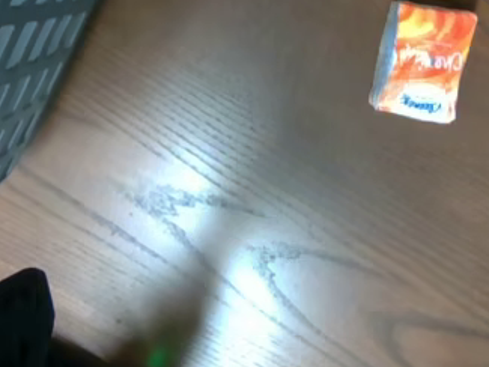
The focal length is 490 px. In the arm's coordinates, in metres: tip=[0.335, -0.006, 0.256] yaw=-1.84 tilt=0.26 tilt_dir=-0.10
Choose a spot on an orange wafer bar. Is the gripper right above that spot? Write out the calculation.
Orange wafer bar: pixel (429, 32)
Where the gripper would land: (296, 98)
Offset right in the picture: about 0.086 m
Offset up in the picture: about 0.049 m
Picture right, in the arm's axes = (cos(yaw), sin(yaw)) = (cos(-1.84), sin(-1.84)) = (-0.266, -0.964)
Picture up, in the arm's axes = (-sin(yaw), cos(yaw)) = (0.964, -0.266)
Move = offset right * picture right + offset up * picture up = 0.086 * (-0.266, -0.964) + 0.049 * (0.964, -0.266) = (0.024, -0.096) m
Target = tip + move = (0.335, -0.006) + (0.024, -0.096) = (0.359, -0.102) m
Length of the move = sqrt(0.024^2 + (-0.096)^2) = 0.099 m
Lined up (within 0.02 m)? 0.099 >= 0.02, so no
